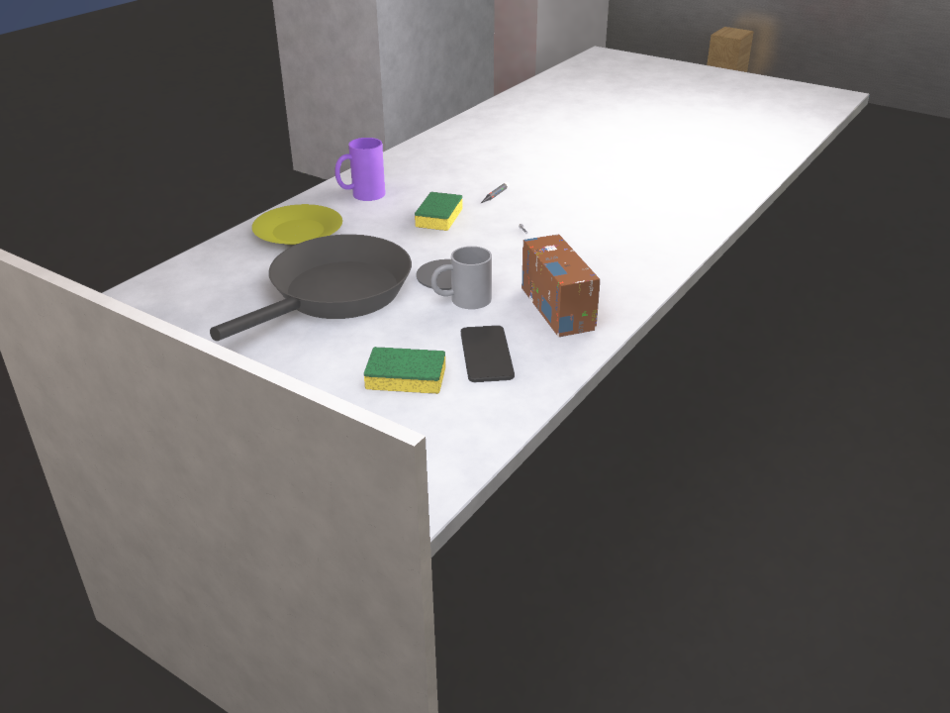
So which is further, the mug at (364, 169) or the phone at (487, 354)? the mug
how far is it the sponge at (438, 211) to the point at (705, 672)
(in m) roughly 1.00 metres
Farther one, the sponge at (438, 211) or the point at (88, 137)? the point at (88, 137)
Measured from the camera, is the point at (444, 229) farther than the point at (192, 207)? True or false? false
Distance of the point at (468, 353) from the lens? (in m) roughly 1.39 metres
Farther one, the point at (705, 672) or the point at (892, 518)? the point at (892, 518)
